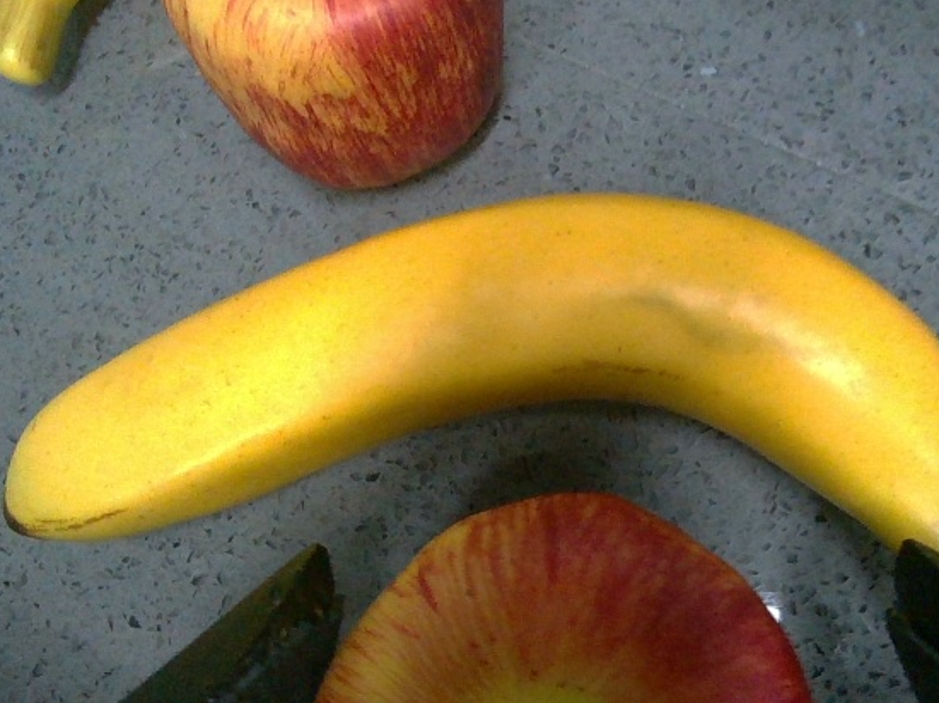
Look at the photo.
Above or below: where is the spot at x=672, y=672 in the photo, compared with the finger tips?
below
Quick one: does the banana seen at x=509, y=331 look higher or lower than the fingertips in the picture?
higher
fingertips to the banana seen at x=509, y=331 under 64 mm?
yes
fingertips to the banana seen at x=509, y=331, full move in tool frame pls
left: 14 mm, up: 21 mm and forward: 34 mm
